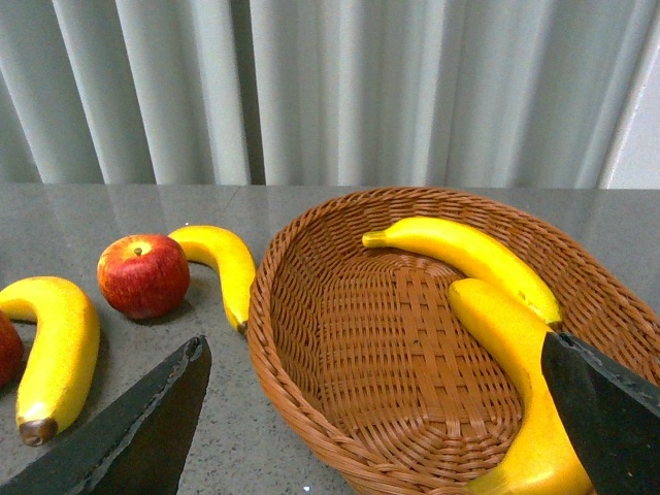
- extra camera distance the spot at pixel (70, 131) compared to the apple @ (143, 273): 29 cm
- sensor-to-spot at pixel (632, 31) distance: 54 cm
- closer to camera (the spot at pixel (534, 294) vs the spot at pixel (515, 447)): the spot at pixel (515, 447)
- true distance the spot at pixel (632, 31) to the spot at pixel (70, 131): 81 cm
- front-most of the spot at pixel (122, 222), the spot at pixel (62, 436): the spot at pixel (62, 436)
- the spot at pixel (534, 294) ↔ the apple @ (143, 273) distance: 31 cm
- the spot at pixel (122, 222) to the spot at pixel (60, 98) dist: 24 cm
